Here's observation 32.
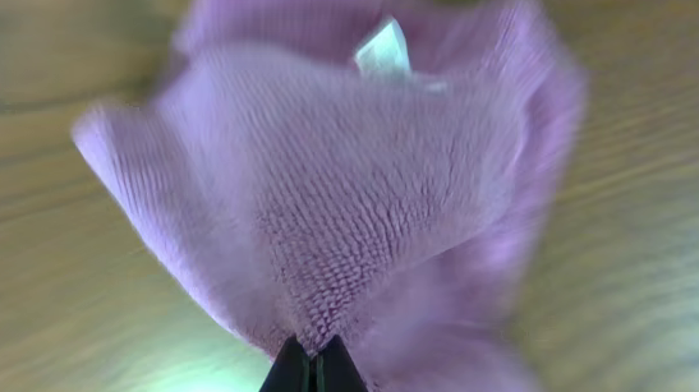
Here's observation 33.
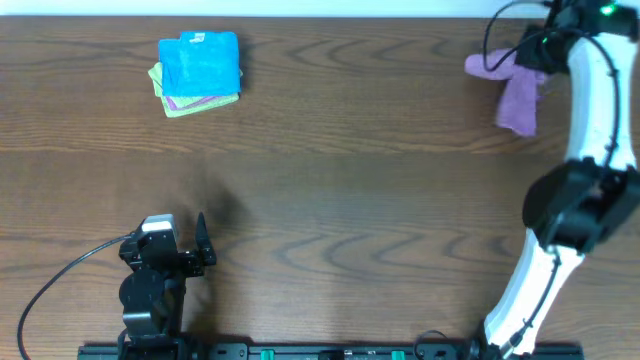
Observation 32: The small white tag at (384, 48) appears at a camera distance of 19.5 cm.
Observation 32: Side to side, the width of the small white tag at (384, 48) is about 2.2 cm.
